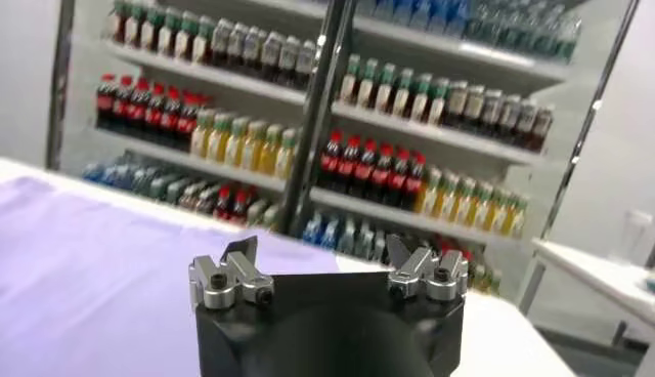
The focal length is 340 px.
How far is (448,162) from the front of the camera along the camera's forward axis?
126.4cm

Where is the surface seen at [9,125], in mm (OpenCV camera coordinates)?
(-1888, -393, 1979)

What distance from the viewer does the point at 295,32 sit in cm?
129.6

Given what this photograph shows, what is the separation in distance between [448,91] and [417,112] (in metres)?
0.118

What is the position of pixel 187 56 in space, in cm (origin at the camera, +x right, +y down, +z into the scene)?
(-48.2, -45.5, 113.3)

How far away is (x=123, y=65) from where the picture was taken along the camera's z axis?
4.653 feet

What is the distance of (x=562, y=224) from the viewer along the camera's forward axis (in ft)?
6.479

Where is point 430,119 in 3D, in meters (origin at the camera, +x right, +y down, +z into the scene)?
(0.307, -0.226, 1.050)

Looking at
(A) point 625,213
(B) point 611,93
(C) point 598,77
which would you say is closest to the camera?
(C) point 598,77

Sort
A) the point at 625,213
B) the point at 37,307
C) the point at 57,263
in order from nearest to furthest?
the point at 37,307 < the point at 57,263 < the point at 625,213

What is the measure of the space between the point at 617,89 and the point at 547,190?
0.860 meters

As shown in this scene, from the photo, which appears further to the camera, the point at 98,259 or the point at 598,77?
the point at 598,77

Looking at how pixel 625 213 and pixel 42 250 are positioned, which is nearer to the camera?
pixel 42 250

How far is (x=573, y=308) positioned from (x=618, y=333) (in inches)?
10.85

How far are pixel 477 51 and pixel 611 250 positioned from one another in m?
1.741

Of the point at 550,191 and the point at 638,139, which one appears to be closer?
the point at 550,191

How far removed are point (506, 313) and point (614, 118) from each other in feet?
6.454

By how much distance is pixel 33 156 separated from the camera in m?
2.022

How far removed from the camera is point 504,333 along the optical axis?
0.342m

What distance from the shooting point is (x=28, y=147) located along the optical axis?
6.584 ft

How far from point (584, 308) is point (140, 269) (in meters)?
2.248

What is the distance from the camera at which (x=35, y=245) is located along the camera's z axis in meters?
0.306

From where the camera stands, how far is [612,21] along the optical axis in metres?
1.207
